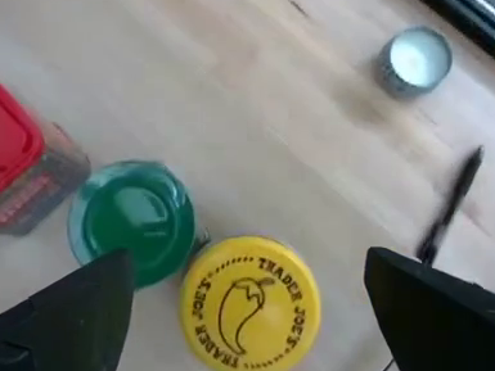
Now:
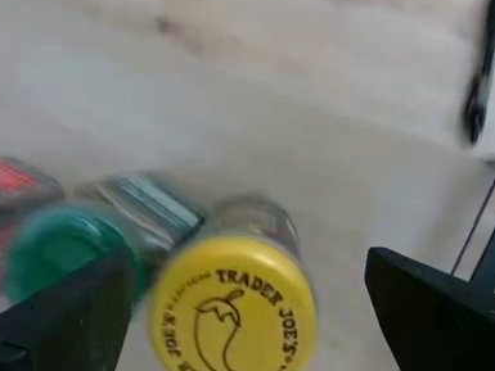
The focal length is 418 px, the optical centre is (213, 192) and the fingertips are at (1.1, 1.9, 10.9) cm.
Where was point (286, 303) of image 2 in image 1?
[302, 302]
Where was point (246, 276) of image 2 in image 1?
[281, 270]
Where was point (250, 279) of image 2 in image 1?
[283, 273]
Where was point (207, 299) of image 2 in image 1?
[244, 278]
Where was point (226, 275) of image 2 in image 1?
[266, 264]
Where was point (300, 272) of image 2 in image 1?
[316, 285]
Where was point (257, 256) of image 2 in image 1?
[292, 259]
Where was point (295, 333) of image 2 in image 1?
[300, 329]
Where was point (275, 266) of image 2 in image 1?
[303, 271]
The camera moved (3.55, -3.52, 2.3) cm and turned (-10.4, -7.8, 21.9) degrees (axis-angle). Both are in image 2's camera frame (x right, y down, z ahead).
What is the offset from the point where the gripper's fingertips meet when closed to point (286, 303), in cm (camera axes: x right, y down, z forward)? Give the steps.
Match in image 1: (302, 302)
Lens distortion: small
With the camera's turn undone = (302, 302) rotated by (10.4, 7.8, -21.9) degrees = (381, 176)
Shift in y = 176 - 303 = -127 px
Pixels from centre = 176 - 192 = -16 px
Depth = (focal length × move down - pixels from centre × move ahead) / shift = (418 × (-3.52) - (-16) × 2.3) / (-127) = (-1471.36 - (-36.8)) / (-127) = -1434.56 / (-127) = 11.3 cm
Right of the camera = (x - centre x) × depth / focal length = (286 - 213) × 11.3 / 418 = 2.0 cm
Down from the camera = (y - centre y) × depth / focal length = (303 - 192) × 11.3 / 418 = 3.0 cm
From the fingertips = (right, down, depth) - fingertips = (2.0, 3.0, 11.3) - (1.1, 1.9, 10.9) = (0.9, 1.1, 0.4) cm
If I closed now, would that point be between the fingertips? maybe
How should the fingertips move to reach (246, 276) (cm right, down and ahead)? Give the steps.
Match in image 1: (281, 270)
Lens distortion: small
With the camera's turn undone = (281, 270) rotated by (10.4, 7.8, -21.9) degrees = (349, 154)
Shift in y = 154 - 276 = -122 px
Pixels from centre = 154 - 192 = -38 px
Depth = (focal length × move down - pixels from centre × move ahead) / shift = (418 × (-3.52) - (-38) × 2.3) / (-122) = (-1471.36 - (-87.4)) / (-122) = -1383.96 / (-122) = 11.3 cm
Right of the camera = (x - centre x) × depth / focal length = (246 - 213) × 11.3 / 418 = 0.9 cm
Down from the camera = (y - centre y) × depth / focal length = (276 - 192) × 11.3 / 418 = 2.3 cm
From the fingertips = (right, down, depth) - fingertips = (0.9, 2.3, 11.3) - (1.1, 1.9, 10.9) = (-0.2, 0.4, 0.4) cm
If I closed now, would that point be between the fingertips? yes
